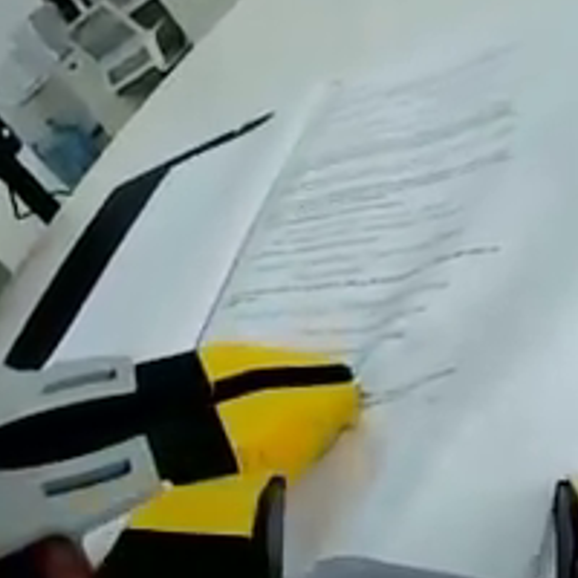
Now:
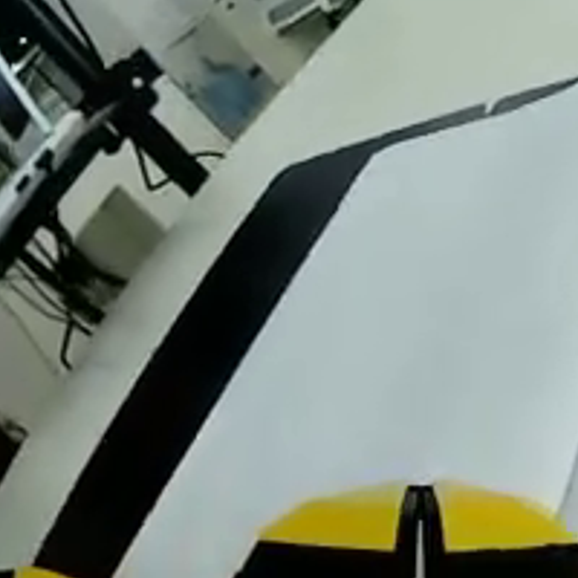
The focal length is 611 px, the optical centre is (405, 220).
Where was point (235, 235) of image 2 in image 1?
[74, 247]
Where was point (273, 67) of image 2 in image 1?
[111, 125]
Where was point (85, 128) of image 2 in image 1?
out of view
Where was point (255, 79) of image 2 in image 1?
[96, 137]
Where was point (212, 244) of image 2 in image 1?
[57, 257]
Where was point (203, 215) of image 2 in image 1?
[54, 235]
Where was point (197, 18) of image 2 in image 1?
[42, 79]
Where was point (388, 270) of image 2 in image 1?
[167, 228]
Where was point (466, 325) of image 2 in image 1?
[198, 240]
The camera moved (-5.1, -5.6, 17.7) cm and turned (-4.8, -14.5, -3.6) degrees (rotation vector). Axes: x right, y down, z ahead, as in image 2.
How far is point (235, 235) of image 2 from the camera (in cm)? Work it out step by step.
In image 1: (74, 247)
Lens distortion: too large to triangulate
Depth by eye ≈ 39.9 cm
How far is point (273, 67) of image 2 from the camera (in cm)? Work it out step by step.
In image 1: (111, 125)
Lens distortion: too large to triangulate
Depth by eye ≈ 345.4 cm
